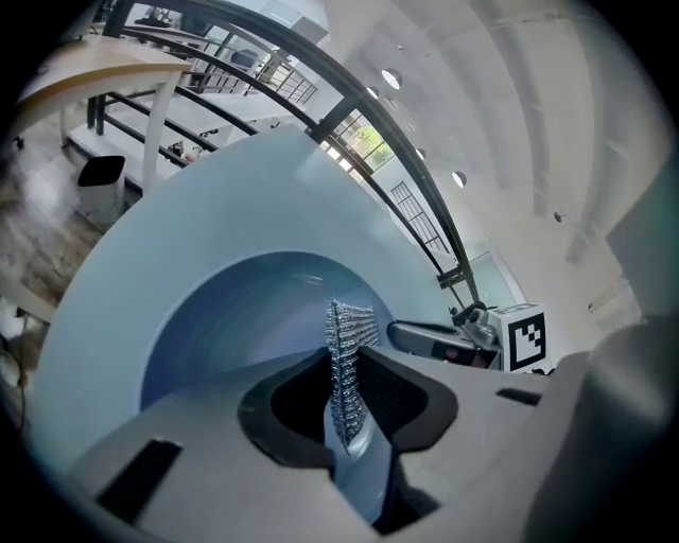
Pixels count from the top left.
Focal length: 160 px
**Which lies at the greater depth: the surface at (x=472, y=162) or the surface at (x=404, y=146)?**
The surface at (x=472, y=162).

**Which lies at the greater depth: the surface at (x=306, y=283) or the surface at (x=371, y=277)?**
The surface at (x=371, y=277).

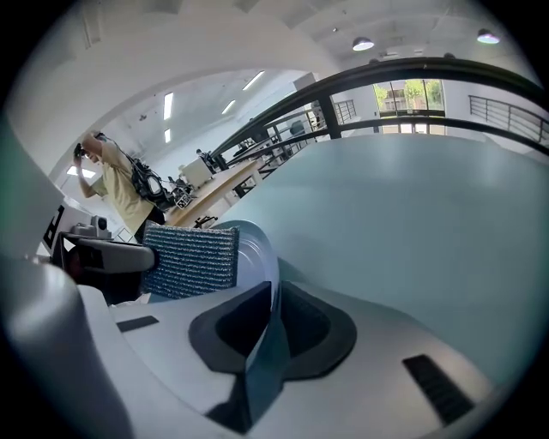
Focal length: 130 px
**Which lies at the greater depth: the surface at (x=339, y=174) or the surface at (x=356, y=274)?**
The surface at (x=339, y=174).

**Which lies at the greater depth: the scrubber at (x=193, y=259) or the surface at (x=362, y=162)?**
The surface at (x=362, y=162).

